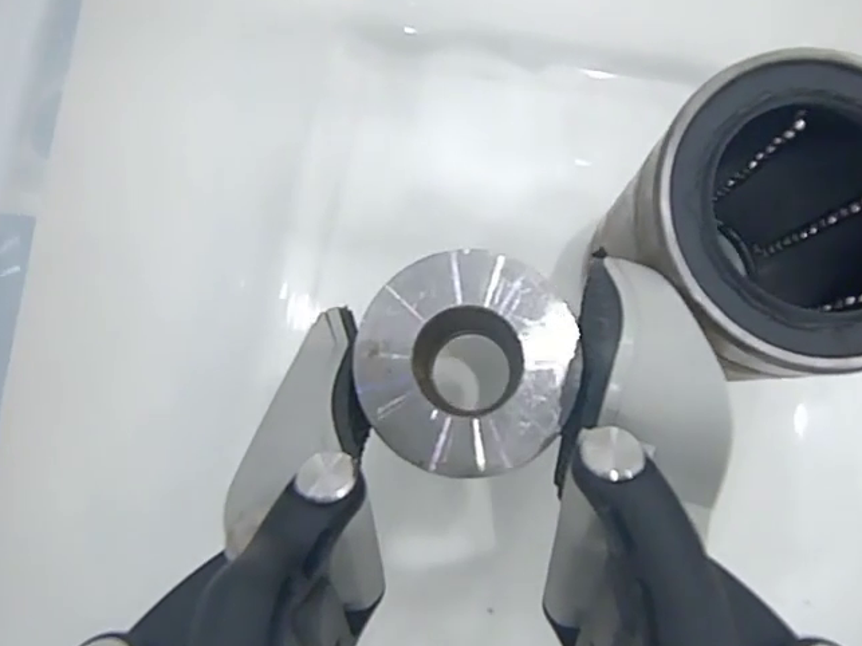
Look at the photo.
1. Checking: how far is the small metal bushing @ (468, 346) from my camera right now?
That's 11.8 centimeters.
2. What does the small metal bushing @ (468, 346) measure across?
Just about 3.8 centimeters.
